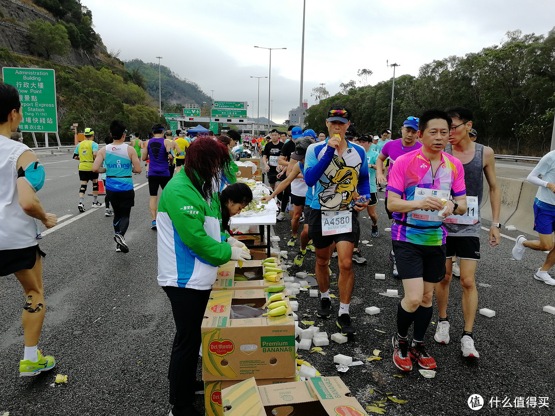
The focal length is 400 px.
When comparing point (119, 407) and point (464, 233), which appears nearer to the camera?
point (119, 407)

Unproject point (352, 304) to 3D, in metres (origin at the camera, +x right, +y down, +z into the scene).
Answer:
(0.94, 1.20, 4.94)

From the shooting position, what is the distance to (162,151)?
8680mm

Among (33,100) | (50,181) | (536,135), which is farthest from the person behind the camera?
(536,135)

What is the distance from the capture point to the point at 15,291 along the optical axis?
17.1 feet

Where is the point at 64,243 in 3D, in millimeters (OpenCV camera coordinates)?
(-4022, 674, 7496)

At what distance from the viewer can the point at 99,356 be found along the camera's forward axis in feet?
12.0

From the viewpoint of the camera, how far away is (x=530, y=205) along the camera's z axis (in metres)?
9.21

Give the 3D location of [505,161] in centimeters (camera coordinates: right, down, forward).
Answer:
(2113, -436, 3681)

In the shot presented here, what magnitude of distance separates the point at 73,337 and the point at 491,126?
4909cm

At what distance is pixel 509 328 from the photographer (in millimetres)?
4309

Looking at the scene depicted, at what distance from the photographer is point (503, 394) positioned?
3.14m

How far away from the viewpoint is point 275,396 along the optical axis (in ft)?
6.88

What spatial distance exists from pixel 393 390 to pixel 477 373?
32.9 inches

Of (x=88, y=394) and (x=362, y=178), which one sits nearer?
(x=88, y=394)

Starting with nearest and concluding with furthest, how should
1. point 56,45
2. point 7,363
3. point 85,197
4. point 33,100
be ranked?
point 7,363, point 85,197, point 33,100, point 56,45

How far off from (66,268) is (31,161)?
3685mm

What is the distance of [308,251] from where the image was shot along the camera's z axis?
24.0ft

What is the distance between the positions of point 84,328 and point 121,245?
2725 mm

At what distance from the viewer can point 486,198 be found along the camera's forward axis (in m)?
11.3

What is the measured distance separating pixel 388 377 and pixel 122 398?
2.17 meters

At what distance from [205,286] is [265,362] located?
2.20ft

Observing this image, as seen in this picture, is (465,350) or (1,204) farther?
(465,350)
